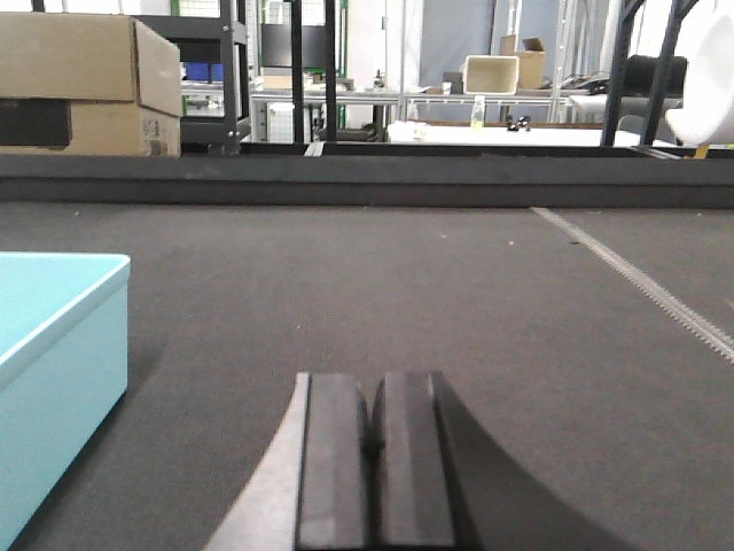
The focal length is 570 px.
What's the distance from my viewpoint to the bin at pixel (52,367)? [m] The bin at pixel (52,367) sits about 0.32 meters away.
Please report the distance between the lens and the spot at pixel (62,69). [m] Depth: 0.91 meters.
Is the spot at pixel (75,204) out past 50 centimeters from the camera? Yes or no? yes
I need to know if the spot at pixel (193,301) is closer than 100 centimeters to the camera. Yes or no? yes
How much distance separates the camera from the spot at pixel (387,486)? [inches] The camera is 3 inches from the spot at pixel (387,486).
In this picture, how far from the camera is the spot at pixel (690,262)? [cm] Roughly 74 centimeters.
